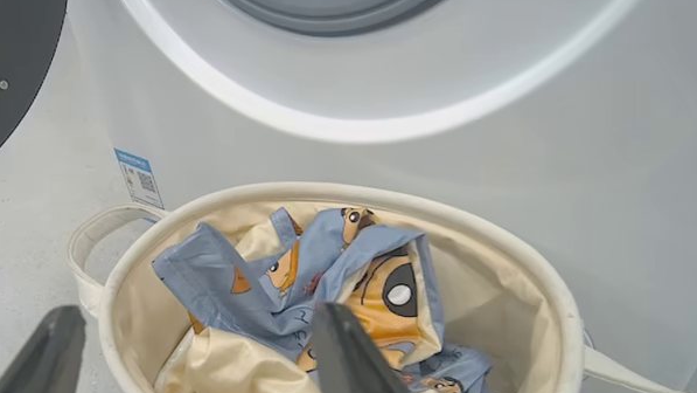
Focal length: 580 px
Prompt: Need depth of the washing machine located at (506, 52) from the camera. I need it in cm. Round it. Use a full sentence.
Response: Along the camera's viewing axis, the washing machine located at (506, 52) is 40 cm out.

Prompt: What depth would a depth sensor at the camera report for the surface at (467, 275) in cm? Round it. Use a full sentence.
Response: The range from the camera to the surface at (467, 275) is 45 cm.

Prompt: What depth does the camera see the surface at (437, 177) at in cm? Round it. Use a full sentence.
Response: The distance from the camera to the surface at (437, 177) is 46 cm.

